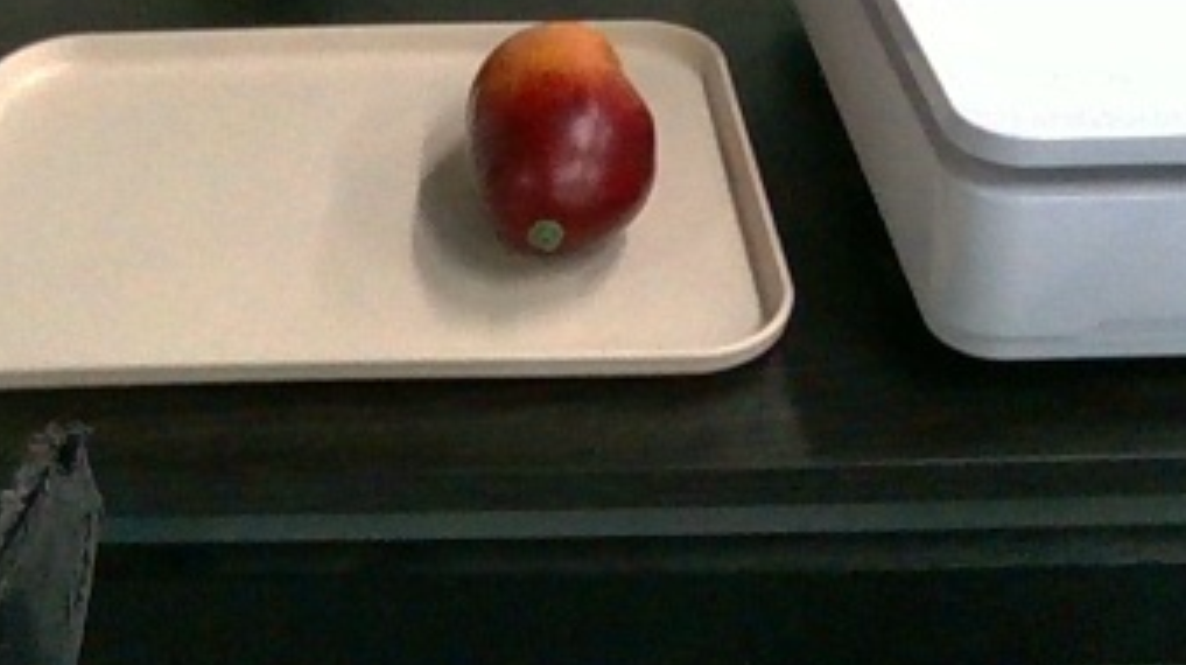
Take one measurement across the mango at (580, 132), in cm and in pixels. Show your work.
True span ≈ 6.2 cm
Edges: (472, 162), (651, 113)
Span in the image = √((651 - 472)² + (162 - 113)²) = 186 px
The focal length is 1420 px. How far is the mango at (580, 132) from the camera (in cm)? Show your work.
Depth = focal length × true span / span in the image = 1420 × 6.2 / 186 = 47.3 cm
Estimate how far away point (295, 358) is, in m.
0.429
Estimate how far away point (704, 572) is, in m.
0.410
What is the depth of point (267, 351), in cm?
44.3
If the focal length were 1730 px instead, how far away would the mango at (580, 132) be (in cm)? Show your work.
Depth = focal length × true span / span in the image = 1730 × 6.2 / 186 = 57.7 cm
